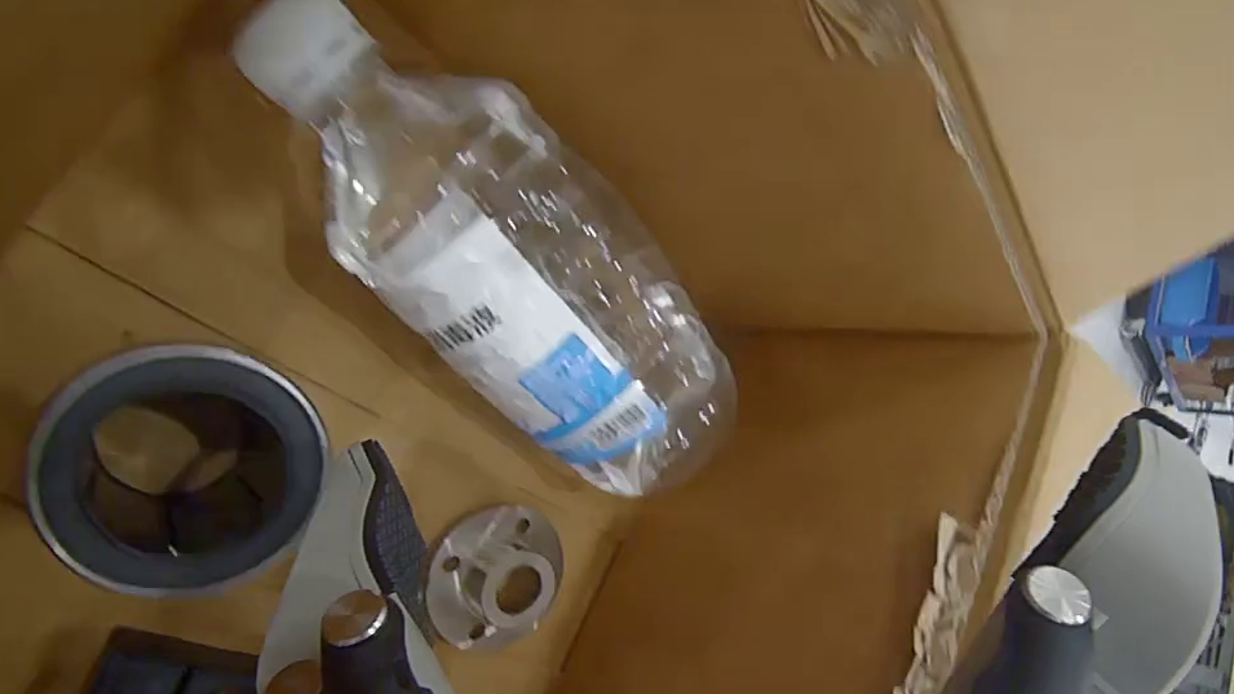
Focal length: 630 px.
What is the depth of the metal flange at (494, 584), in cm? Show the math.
Physical size ≈ 5.2 cm
Endpoints: (494, 505), (494, 649)
Size in the image = 649 − 505 = 144 px
Distance from the camera = focal length × physical size ÷ size in the image = 630 × 5.2 ÷ 144 = 22.8 cm
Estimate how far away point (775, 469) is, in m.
0.24
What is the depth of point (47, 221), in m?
0.15
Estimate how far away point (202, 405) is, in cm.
18.5
